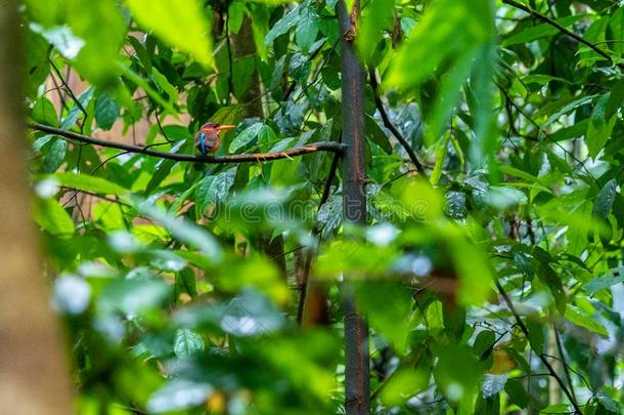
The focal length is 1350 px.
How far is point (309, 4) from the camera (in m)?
3.990
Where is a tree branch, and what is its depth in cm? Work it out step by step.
Location: (190, 157)
Edges: (28, 123), (341, 154)
Size in pixels = sqrt((341 - 28)^2 + (154 - 123)^2) = 315 px
Physical size: about 75.3 cm
Distance = focal length * physical size / size in pixels = 1350 * 75.3 / 315 = 322.7 cm
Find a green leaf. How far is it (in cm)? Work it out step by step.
Location: (182, 230)
Edges: (134, 199), (222, 254)
Size in pixels = sqrt((222 - 134)^2 + (254 - 199)^2) = 104 px
Physical size: about 15.9 cm
Distance = focal length * physical size / size in pixels = 1350 * 15.9 / 104 = 206.4 cm
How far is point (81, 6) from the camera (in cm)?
197.9
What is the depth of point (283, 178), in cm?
370.3
